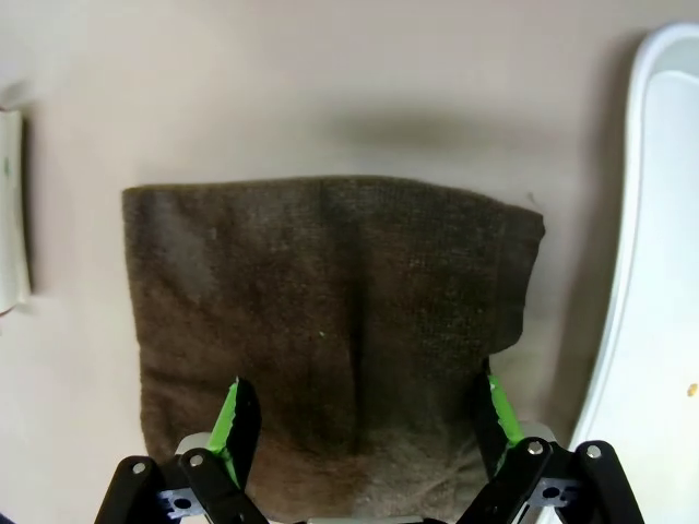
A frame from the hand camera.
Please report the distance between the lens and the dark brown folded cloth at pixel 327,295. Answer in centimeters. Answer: Maybe 13.9 cm.
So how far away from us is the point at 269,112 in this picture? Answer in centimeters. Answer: Looks like 14.4 cm.
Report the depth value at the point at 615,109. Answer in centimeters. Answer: 12.5 cm from the camera.
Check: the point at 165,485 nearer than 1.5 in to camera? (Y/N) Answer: N
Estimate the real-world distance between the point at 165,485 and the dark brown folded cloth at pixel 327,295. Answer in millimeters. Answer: Straight line: 81 mm.
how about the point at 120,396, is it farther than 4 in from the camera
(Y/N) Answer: Y
